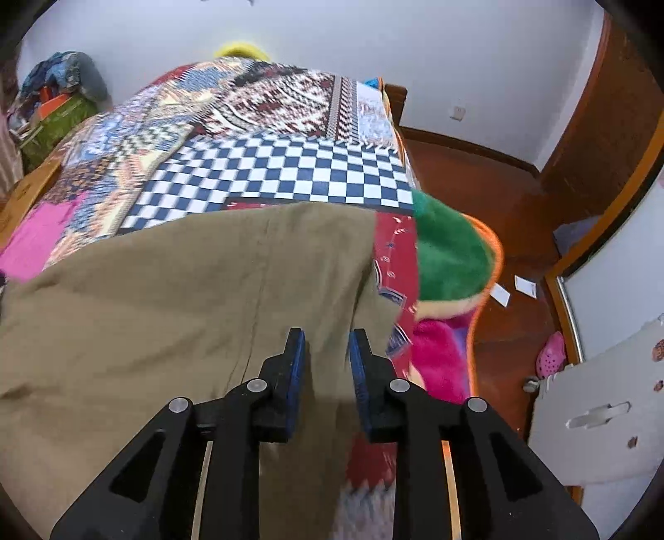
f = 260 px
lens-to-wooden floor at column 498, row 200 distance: 114.9 centimetres.
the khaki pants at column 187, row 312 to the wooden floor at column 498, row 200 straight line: 152.7 centimetres.
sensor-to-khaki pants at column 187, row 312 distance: 13.5 centimetres.
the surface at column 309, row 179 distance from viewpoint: 21.8 centimetres.
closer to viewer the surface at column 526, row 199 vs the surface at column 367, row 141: The surface at column 367, row 141.
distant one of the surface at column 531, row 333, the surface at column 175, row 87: The surface at column 531, row 333.
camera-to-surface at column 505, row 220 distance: 106.2 centimetres.
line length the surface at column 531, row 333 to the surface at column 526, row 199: 96.9 centimetres.
